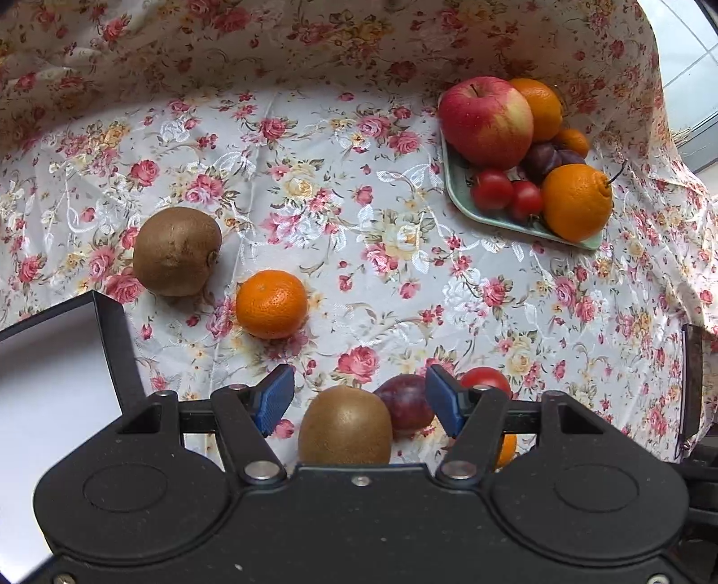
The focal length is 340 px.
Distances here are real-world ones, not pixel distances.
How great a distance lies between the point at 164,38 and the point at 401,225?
250mm

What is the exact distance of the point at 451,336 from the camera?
0.712 feet

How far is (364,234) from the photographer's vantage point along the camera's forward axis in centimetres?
22.0

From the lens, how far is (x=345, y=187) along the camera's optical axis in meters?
0.226

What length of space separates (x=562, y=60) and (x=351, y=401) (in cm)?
34.2

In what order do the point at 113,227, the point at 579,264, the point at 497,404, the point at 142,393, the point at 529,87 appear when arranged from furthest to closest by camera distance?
the point at 579,264, the point at 529,87, the point at 113,227, the point at 142,393, the point at 497,404

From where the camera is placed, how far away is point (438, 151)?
24.6 centimetres

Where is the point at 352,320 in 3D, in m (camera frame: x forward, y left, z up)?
(0.205, 0.006, -0.017)

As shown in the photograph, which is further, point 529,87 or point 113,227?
point 529,87

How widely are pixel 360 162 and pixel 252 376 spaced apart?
0.164 m

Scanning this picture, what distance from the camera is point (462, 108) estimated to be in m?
0.203

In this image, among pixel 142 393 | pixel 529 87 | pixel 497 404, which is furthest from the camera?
pixel 529 87

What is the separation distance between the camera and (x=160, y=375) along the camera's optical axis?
0.170m

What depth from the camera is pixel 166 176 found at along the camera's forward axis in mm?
198

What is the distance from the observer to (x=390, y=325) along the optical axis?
20.9 centimetres

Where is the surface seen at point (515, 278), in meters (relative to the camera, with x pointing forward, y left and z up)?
(0.240, -0.118, 0.011)

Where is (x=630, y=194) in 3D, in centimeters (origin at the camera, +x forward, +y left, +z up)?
(32.3, -35.5, 12.9)

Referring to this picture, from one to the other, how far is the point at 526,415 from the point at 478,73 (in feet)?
0.976

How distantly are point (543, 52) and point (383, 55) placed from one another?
0.152 m

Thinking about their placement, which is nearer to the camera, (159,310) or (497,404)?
(497,404)

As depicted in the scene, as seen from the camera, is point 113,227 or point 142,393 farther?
point 113,227

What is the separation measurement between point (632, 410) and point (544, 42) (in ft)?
1.197

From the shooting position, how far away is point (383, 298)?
0.697 ft
